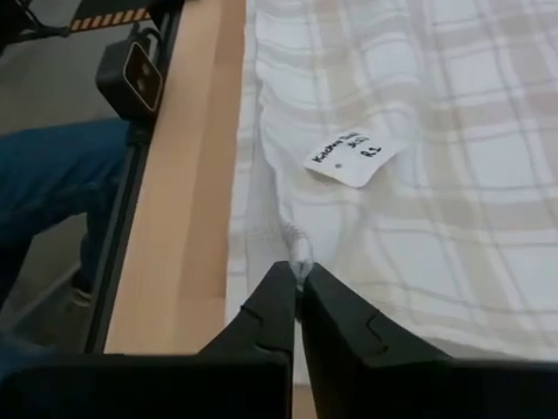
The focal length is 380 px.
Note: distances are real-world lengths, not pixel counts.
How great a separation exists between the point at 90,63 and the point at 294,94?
1.815 m

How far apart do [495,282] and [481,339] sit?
0.107 ft

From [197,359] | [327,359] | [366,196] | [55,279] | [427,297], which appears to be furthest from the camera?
[55,279]

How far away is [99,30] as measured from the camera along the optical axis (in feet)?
6.132

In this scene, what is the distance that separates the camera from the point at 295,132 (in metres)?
0.277

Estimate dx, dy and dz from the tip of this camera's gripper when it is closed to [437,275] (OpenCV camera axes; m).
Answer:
(0.080, 0.017, 0.100)

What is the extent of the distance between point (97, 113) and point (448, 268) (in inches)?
65.20

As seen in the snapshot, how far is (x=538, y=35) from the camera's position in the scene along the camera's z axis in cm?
27.9

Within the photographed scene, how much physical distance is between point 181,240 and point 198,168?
0.059 meters

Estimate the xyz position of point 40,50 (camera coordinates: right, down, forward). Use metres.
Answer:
(-1.234, -0.819, 1.895)

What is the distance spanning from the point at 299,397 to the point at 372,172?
13.8 centimetres

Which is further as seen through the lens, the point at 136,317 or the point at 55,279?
the point at 55,279

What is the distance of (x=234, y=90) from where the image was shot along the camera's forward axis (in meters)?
0.315

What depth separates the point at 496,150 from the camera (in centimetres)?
24.0

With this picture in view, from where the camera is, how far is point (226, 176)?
0.275 metres

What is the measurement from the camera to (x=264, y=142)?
27.4 cm

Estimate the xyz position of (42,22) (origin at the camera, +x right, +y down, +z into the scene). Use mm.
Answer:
(-1315, -1037, 2040)

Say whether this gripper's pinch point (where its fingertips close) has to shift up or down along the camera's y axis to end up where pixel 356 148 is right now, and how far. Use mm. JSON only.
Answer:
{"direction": "up", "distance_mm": 60}

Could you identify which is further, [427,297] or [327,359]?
[427,297]

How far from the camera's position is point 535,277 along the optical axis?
201 mm

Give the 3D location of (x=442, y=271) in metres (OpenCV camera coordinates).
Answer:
(0.090, 0.034, 0.210)

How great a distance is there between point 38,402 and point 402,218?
21.7 centimetres

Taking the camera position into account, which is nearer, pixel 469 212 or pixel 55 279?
pixel 469 212

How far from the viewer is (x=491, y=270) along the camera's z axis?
20.7cm

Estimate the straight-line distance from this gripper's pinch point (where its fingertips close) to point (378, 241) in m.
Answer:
0.125

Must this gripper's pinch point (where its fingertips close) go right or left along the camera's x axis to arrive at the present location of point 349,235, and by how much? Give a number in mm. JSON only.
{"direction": "right", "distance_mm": 34}

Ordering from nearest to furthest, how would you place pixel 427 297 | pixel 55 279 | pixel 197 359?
pixel 197 359
pixel 427 297
pixel 55 279
